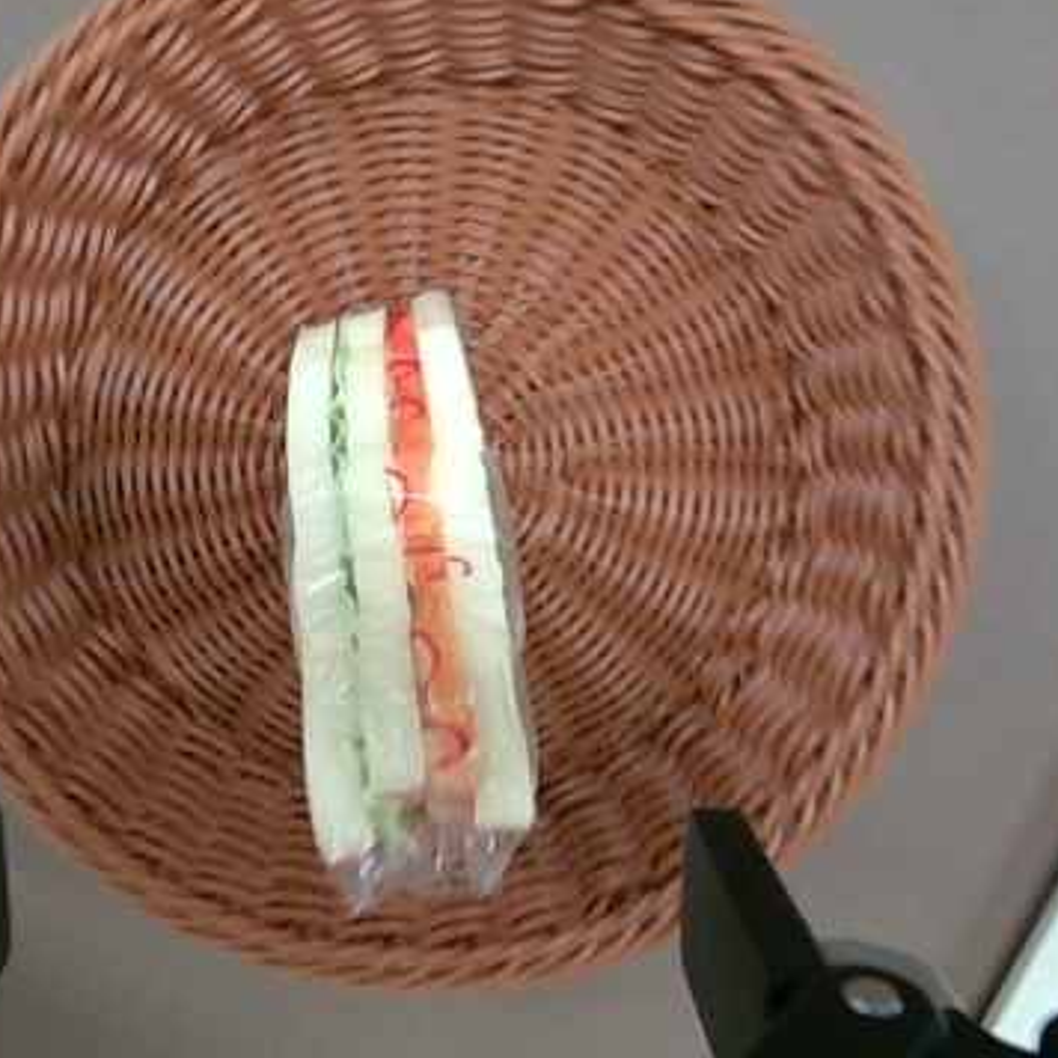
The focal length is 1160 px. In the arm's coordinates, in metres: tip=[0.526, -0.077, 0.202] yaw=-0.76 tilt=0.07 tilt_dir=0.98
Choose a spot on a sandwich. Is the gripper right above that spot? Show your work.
Sandwich: pixel (408, 592)
Going straight down, the gripper lands at: (387, 651)
Offset right in the picture ~ 0.004 m
Offset up in the picture ~ 0.011 m
Picture right, in the arm's axes = (cos(yaw), sin(yaw)) = (cos(-0.76), sin(-0.76)) = (0.725, -0.689)
Picture up, in the arm's axes = (-sin(yaw), cos(yaw)) = (0.689, 0.725)
Move = offset right * picture right + offset up * picture up = 0.004 * (0.725, -0.689) + 0.011 * (0.689, 0.725) = (0.010, 0.005) m
Goal = tip + move = (0.526, -0.077) + (0.010, 0.005) = (0.536, -0.072) m
Length of the move = sqrt(0.010**2 + 0.005**2) = 0.011 m
Lined up (within 0.02 m)? 0.011 < 0.02, so yes
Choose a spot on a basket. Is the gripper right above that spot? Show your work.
Basket: pixel (78, 325)
Going straight down, the gripper lands at: (387, 651)
Offset right in the picture ~ -0.095 m
Offset up in the picture ~ 0.075 m
Picture right, in the arm's axes = (cos(yaw), sin(yaw)) = (cos(-0.76), sin(-0.76)) = (0.725, -0.689)
Picture up, in the arm's axes = (-sin(yaw), cos(yaw)) = (0.689, 0.725)
Move = offset right * picture right + offset up * picture up = -0.095 * (0.725, -0.689) + 0.075 * (0.689, 0.725) = (-0.017, 0.120) m
Goal = tip + move = (0.526, -0.077) + (-0.017, 0.120) = (0.509, 0.043) m
Length of the move = sqrt((-0.017)**2 + 0.120**2) = 0.121 m
Lined up (within 0.02 m)? 0.121 >= 0.02, so no
